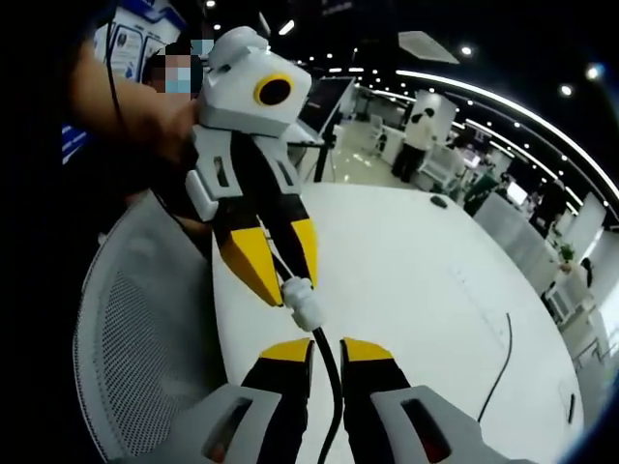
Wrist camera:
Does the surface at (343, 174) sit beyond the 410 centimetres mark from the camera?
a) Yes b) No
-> b
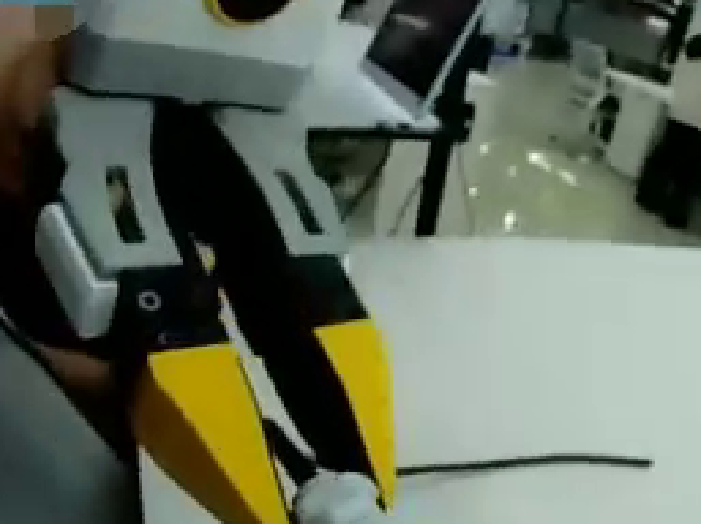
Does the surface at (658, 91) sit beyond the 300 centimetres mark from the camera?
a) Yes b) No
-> a
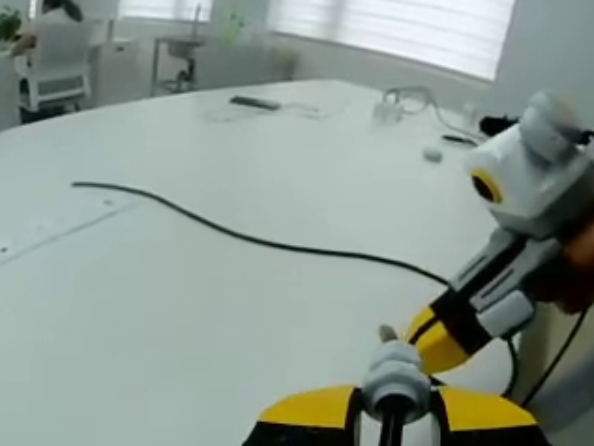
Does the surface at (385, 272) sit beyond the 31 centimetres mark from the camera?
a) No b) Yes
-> b
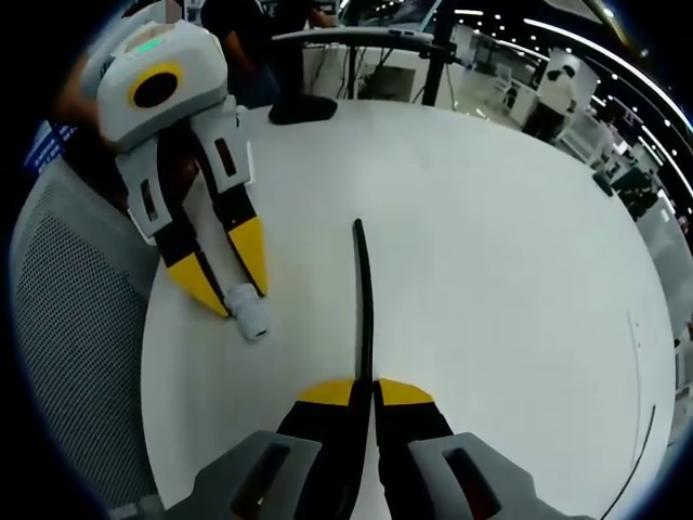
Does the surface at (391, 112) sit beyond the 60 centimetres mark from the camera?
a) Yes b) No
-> b
